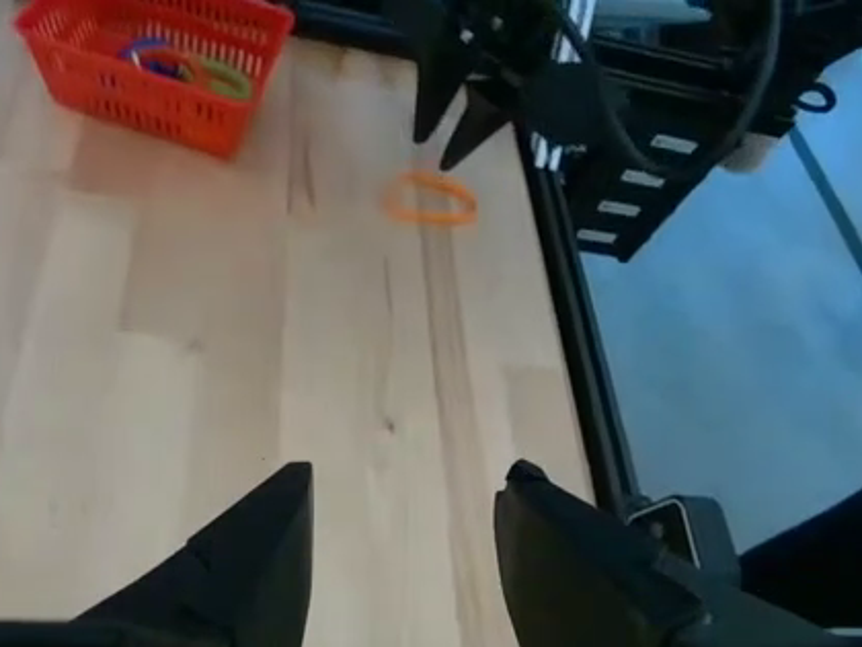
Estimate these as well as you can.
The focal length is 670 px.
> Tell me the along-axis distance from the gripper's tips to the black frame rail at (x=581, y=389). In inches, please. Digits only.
11.8
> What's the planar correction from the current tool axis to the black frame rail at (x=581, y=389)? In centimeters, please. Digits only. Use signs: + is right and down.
14.5, 9.7
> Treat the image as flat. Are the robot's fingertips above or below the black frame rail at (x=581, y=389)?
below
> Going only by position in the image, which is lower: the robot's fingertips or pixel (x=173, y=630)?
pixel (x=173, y=630)
